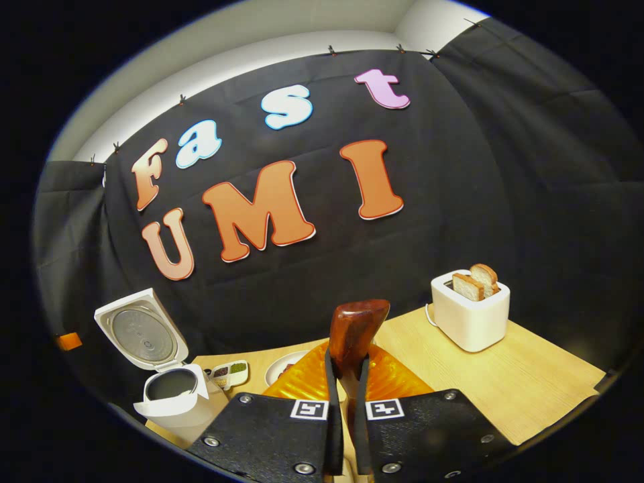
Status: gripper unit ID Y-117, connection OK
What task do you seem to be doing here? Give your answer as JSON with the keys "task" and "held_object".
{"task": "holding or moving an object over a table", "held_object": "reddish-brown handle-like object"}
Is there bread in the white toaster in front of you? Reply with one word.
Yes
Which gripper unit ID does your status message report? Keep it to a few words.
Y-117
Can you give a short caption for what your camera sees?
Gripper over a kitchen-style tabletop
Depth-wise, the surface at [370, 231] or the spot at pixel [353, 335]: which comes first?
spot at pixel [353, 335]
